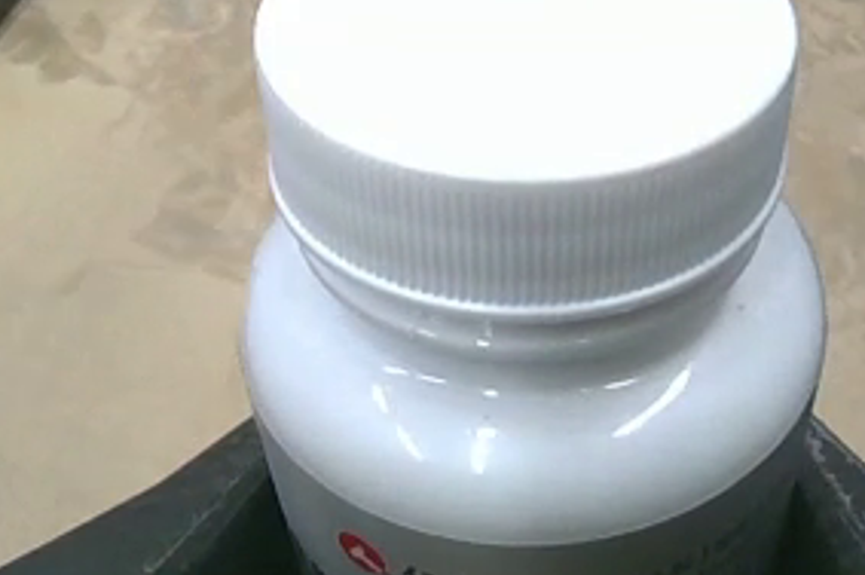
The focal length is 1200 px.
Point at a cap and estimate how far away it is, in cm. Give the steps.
Location: (527, 81)
Endpoints: (264, 102), (790, 102)
Apparent size = 790 - 264 = 526 px
True size ≈ 3.5 cm
Depth = focal length × true size / apparent size = 1200 × 3.5 / 526 = 8.0 cm
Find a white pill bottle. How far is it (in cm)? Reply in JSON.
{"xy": [536, 347], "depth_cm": 8.1}
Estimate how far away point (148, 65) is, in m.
0.534
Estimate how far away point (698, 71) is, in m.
0.081
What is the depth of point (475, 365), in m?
0.083
